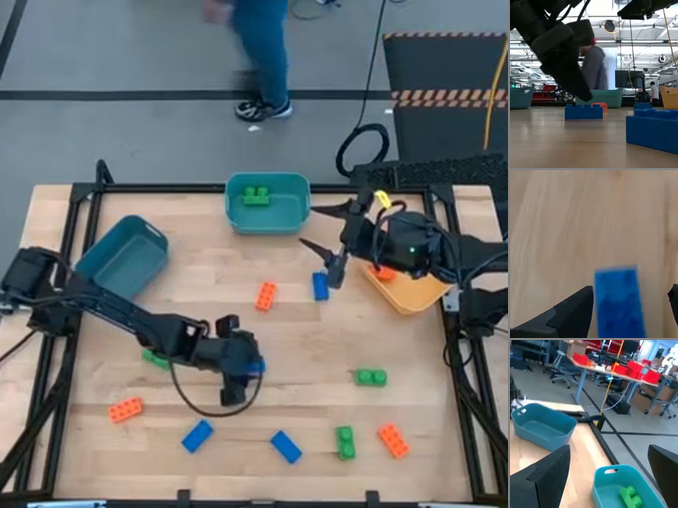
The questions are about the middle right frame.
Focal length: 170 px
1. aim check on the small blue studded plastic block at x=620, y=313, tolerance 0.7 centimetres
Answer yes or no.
No
